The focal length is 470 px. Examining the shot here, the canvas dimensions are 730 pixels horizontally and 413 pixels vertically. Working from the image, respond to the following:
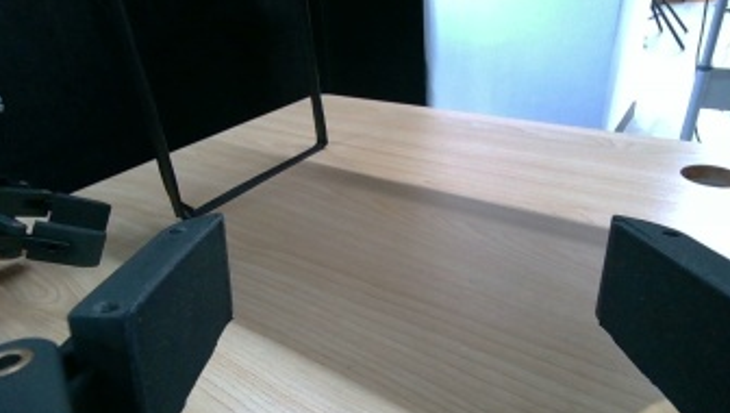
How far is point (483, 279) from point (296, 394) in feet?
0.48

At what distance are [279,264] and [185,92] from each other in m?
0.96

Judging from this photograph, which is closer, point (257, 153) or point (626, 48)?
point (257, 153)

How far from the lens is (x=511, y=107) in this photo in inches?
74.99

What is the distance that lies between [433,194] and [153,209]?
26.8 centimetres

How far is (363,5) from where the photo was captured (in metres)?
1.62

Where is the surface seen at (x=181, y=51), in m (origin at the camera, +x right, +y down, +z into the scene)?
(-0.441, -0.374, 1.143)

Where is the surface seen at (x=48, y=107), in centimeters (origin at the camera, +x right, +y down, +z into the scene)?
(-74.2, -23.2, 111.5)

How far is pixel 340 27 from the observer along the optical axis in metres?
1.63

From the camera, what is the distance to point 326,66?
5.498ft

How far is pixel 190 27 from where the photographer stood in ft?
3.74

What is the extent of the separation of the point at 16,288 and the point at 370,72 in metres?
1.50

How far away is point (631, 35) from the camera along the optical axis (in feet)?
5.99

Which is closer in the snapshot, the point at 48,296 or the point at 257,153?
the point at 48,296

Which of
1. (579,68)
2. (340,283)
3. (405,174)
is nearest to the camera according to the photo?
(340,283)

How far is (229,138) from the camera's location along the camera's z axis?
621mm

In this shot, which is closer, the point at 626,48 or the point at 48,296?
the point at 48,296

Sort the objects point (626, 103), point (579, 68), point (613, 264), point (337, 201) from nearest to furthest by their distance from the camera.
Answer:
point (613, 264) < point (337, 201) < point (579, 68) < point (626, 103)

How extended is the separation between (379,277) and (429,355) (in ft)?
0.26

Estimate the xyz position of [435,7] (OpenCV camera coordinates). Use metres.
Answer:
(0.281, -0.789, 1.874)

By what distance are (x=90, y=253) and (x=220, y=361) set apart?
11.5 cm

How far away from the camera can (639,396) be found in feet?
0.75

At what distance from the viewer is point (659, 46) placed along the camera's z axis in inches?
134.34
